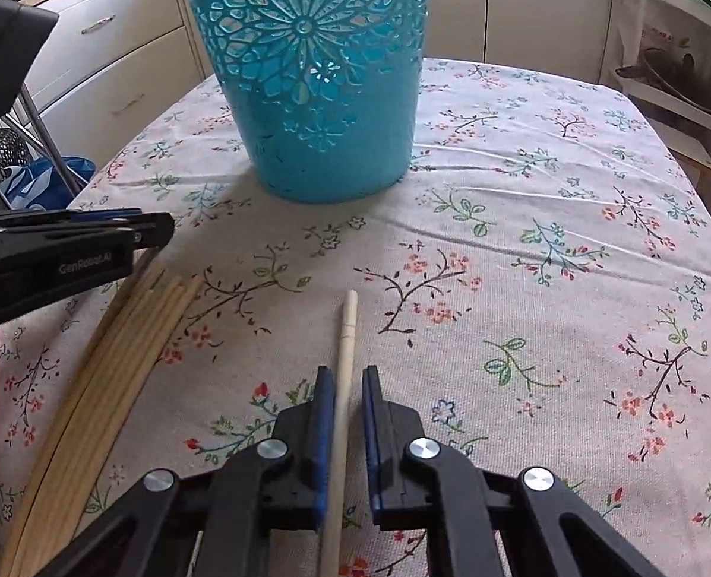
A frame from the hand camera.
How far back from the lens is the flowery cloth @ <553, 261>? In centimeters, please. Around 15.9 centimeters.
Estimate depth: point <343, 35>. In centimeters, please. 12.2 centimeters from the camera.
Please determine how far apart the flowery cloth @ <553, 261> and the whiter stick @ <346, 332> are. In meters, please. They're about 0.105 meters apart.
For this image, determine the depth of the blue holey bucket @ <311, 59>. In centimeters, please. The camera is 12.8 centimeters from the blue holey bucket @ <311, 59>.
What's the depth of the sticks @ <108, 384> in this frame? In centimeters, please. Maybe 13.2 centimeters.
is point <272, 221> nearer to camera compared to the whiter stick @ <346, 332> no
